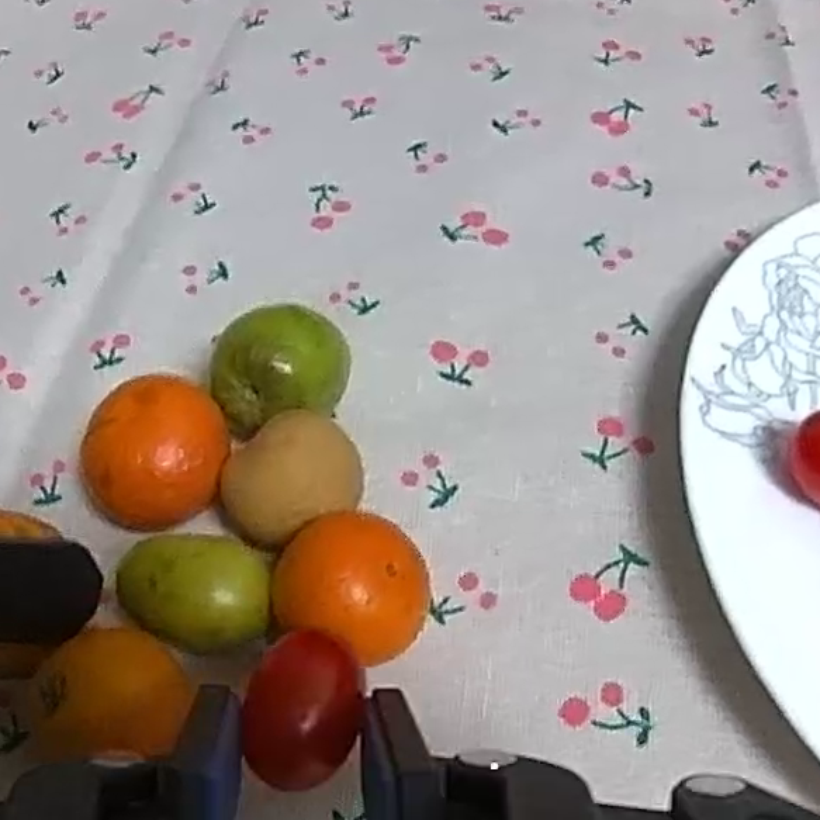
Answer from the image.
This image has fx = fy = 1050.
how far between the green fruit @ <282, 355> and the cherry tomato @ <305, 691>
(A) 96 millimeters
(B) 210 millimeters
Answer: A
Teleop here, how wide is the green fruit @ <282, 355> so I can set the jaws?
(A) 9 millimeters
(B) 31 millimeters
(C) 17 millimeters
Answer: B
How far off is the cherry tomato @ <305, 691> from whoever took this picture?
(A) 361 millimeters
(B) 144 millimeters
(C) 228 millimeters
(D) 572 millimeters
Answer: B
